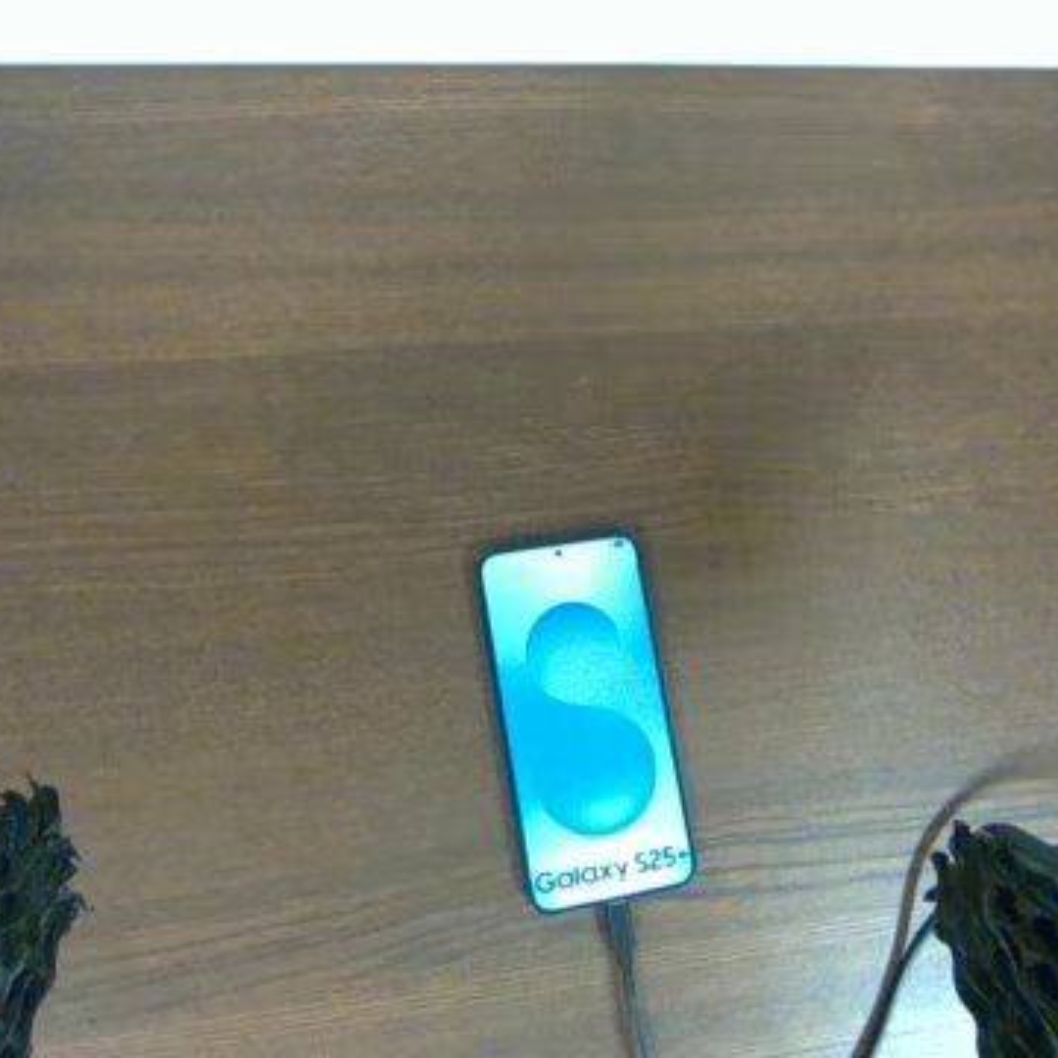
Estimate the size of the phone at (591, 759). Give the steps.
Actual span ≈ 15.7 cm
Edge pixels: (557, 544), (614, 898)
Span in pixels = √((614 − 557)² + (898 − 544)²) = 359 px
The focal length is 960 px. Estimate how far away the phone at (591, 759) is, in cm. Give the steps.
Depth = focal length × actual span / span in pixels = 960 × 15.7 / 359 = 42.0 cm
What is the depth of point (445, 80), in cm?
48.0
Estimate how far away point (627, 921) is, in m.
0.42
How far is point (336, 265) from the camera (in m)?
0.45
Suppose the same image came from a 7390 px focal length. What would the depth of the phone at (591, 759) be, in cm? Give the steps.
Depth = focal length × actual span / span in pixels = 7390 × 15.7 / 359 = 323.2 cm
